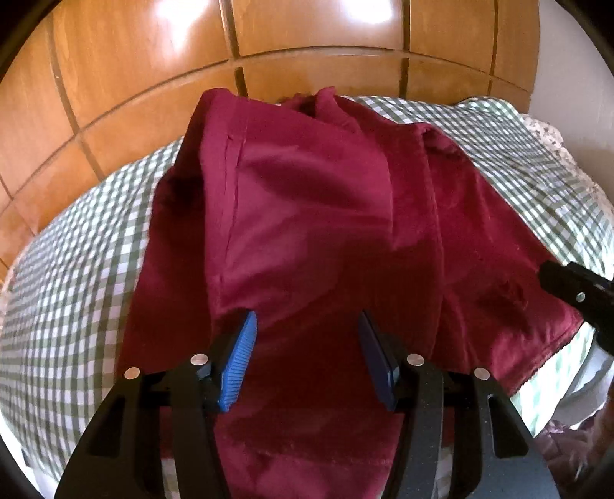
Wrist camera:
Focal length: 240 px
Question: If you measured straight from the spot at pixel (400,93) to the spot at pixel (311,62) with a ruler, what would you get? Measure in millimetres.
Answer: Around 297 millimetres.

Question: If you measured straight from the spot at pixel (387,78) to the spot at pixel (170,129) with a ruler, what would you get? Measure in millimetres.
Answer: Around 589 millimetres.

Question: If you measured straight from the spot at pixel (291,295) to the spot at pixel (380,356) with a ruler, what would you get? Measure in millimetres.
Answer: Around 59 millimetres.

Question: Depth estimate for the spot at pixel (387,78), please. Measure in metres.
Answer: I'd say 0.504 metres.

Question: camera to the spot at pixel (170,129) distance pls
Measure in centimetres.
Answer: 42.0 centimetres.

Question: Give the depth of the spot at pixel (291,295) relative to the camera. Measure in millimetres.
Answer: It's 123 millimetres away.

